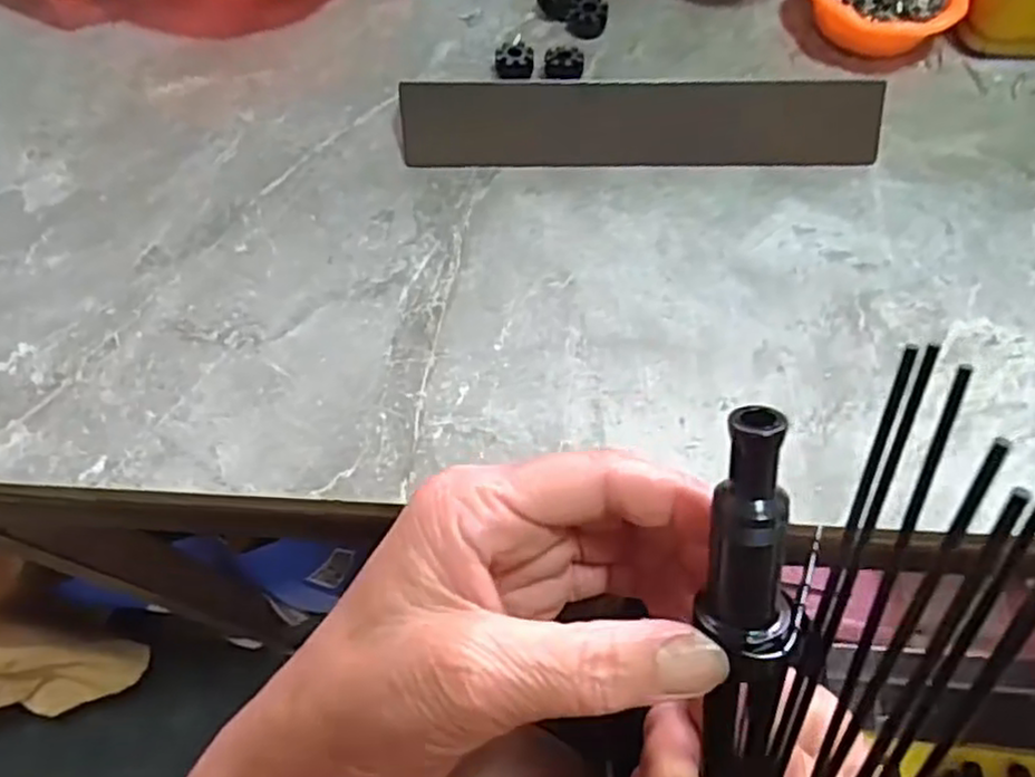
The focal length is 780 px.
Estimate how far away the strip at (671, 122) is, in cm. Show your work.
Endpoints: (400, 122), (881, 122)
Physical span ≈ 22.2 cm
Span in the image = 881 - 400 = 481 px
Distance = focal length × physical span / span in the image = 780 × 22.2 / 481 = 36.0 cm
